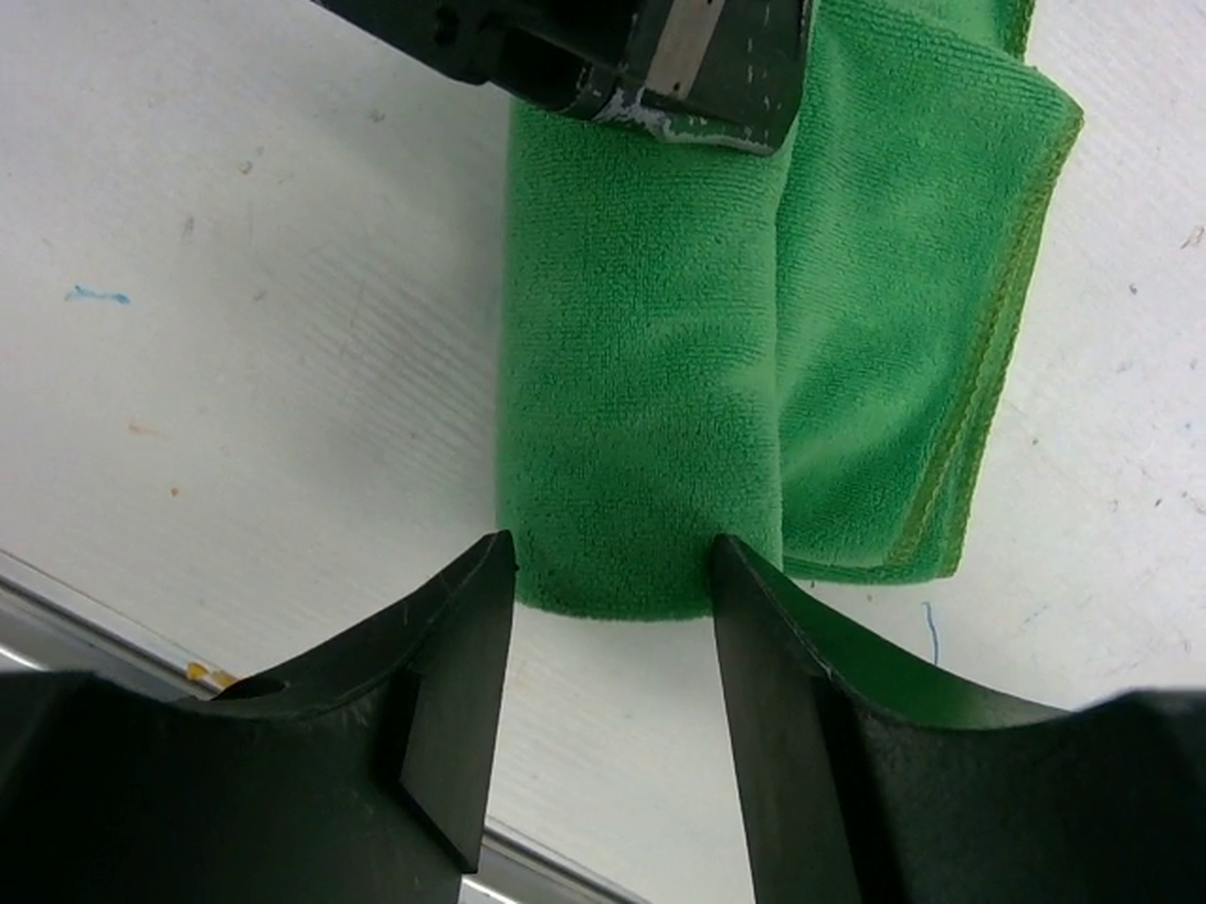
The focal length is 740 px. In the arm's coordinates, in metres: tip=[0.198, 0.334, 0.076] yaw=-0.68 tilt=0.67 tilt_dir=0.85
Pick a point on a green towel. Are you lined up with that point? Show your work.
Green towel: pixel (756, 349)
Where the gripper would land if lowered vertically: (611, 552)
Error right in the picture ≈ 0.031 m
Error up in the picture ≈ 0.040 m
Picture right, in the arm's axes = (cos(yaw), sin(yaw)) = (cos(-0.68), sin(-0.68)) = (0.778, -0.629)
Picture up, in the arm's axes = (-sin(yaw), cos(yaw)) = (0.629, 0.778)
Move = error right × picture right + error up × picture up = 0.031 × (0.778, -0.629) + 0.040 × (0.629, 0.778) = (0.049, 0.012) m
New position = tip + move = (0.198, 0.334) + (0.049, 0.012) = (0.247, 0.346) m
Length of the move = √(0.049² + 0.012²) = 0.050 m
Lined up (within 0.02 m)? 0.050 ≥ 0.02, so no
